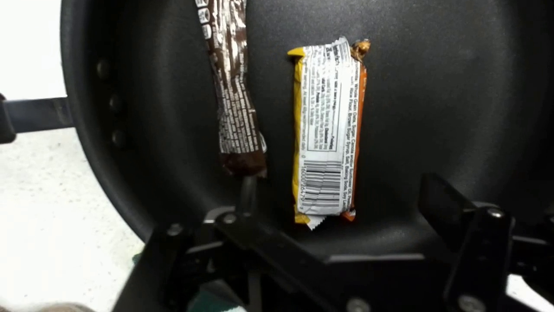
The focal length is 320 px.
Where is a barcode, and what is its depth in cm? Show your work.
Location: (322, 186)
Endpoints: (321, 206), (322, 160)
Span in the image = √((322 − 321)² + (206 − 160)²) = 46 px
True span ≈ 3.1 cm
Distance from the camera = focal length × true span ÷ span in the image = 320 × 3.1 ÷ 46 = 21.6 cm
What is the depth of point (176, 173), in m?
0.213
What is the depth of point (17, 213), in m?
0.250
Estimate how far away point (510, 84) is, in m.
0.200
